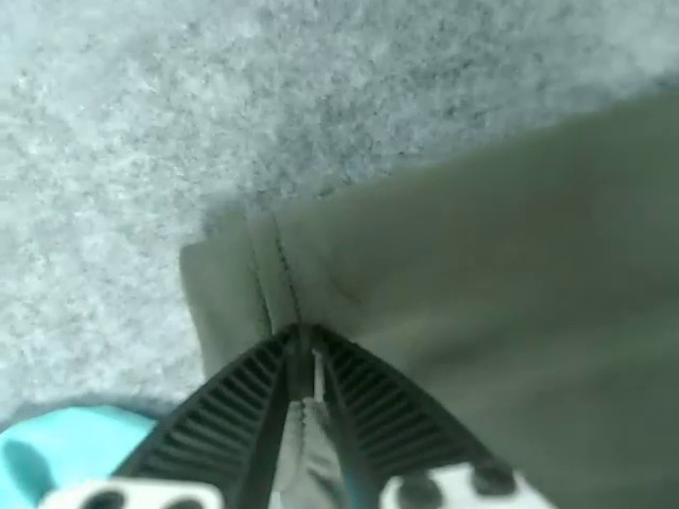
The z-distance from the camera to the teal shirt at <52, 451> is 6 in.
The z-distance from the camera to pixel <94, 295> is 6 in.
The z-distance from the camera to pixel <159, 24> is 5 in.
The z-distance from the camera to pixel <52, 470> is 6 in.
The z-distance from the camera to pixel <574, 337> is 5 in.
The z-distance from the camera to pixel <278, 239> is 5 in.
